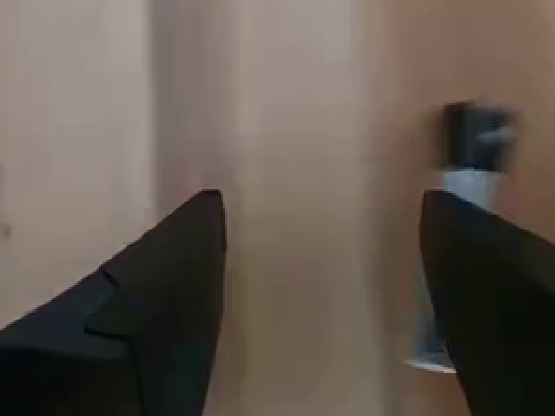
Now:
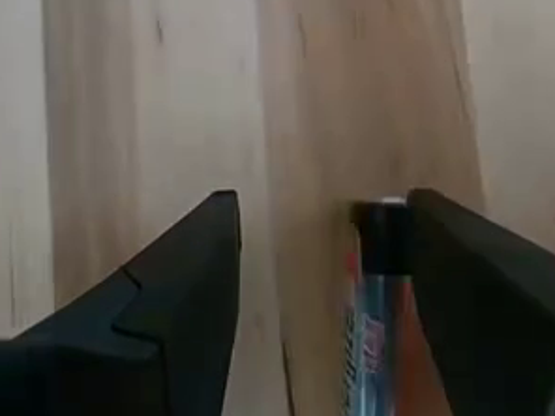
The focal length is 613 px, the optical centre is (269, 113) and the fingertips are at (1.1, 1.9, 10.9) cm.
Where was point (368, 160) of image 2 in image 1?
[462, 69]
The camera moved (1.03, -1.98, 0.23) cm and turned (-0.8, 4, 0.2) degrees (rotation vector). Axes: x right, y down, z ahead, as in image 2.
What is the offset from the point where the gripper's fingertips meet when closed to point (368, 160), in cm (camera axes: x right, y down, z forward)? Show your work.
In image 1: (462, 69)
Lens distortion: small
Without the rotation = (462, 69) rotated by (0.8, -4, -0.2) degrees = (416, 61)
Parallax in y = 61 - 160 = -99 px
Pixels from centre = 61 - 113 = -52 px
Depth = (focal length * move down - pixels from centre * move ahead) / parallax = (613 * (-1.98) - (-52) * 0.23) / (-99) = (-1213.74 - (-11.96)) / (-99) = -1201.78 / (-99) = 12.1 cm
Right of the camera = (x - centre x) * depth / focal length = (368 - 269) * 12.1 / 613 = 2.0 cm
Down from the camera = (y - centre y) * depth / focal length = (160 - 113) * 12.1 / 613 = 0.9 cm
Offset = (right, down, depth) - fingertips = (2.0, 0.9, 12.1) - (1.1, 1.9, 10.9) = (0.9, -1.0, 1.2) cm
Between the fingers? maybe
